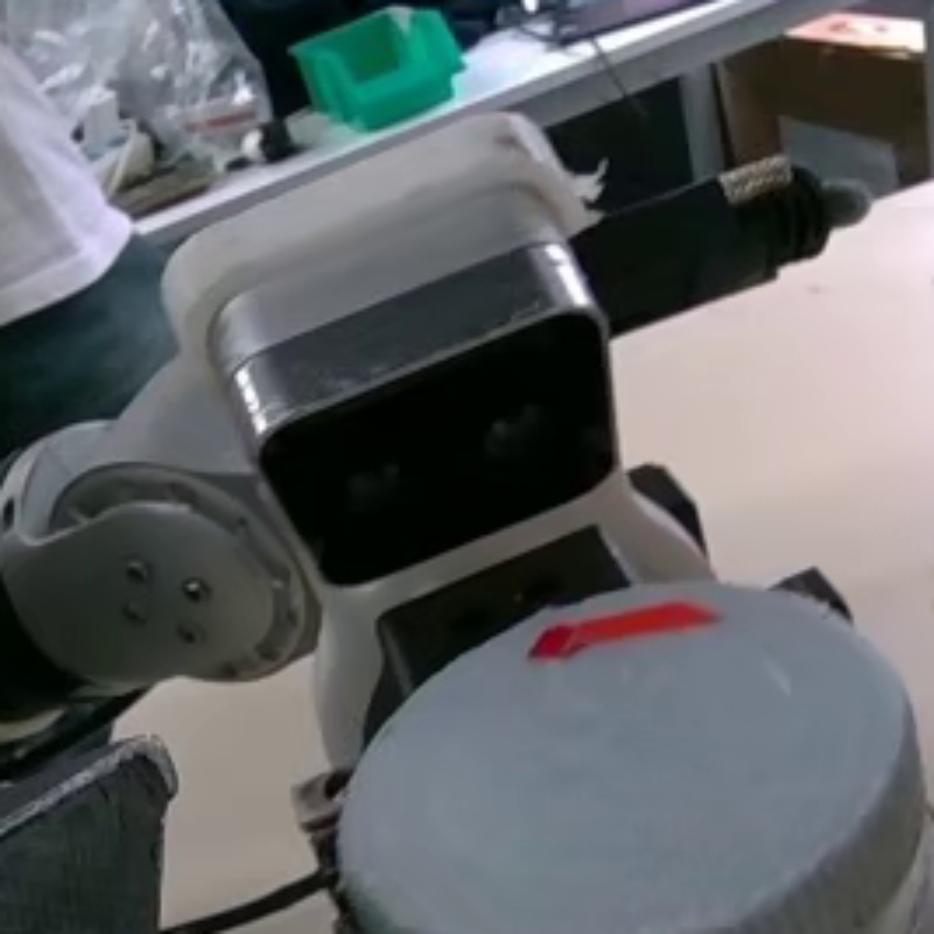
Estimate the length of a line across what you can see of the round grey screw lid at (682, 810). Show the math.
Real size ≈ 4.3 cm
Edges: (348, 894), (914, 752)
Apparent size = sqrt((914 - 348)^2 + (894 - 752)^2) = 584 px
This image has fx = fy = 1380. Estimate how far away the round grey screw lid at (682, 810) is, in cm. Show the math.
Distance = focal length * real size / apparent size = 1380 * 4.3 / 584 = 10.2 cm
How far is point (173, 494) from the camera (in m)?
0.257
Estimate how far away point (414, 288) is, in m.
0.152
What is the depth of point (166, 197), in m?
1.361
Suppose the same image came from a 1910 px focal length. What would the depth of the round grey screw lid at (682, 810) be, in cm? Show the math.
Distance = focal length * real size / apparent size = 1910 * 4.3 / 584 = 14.1 cm
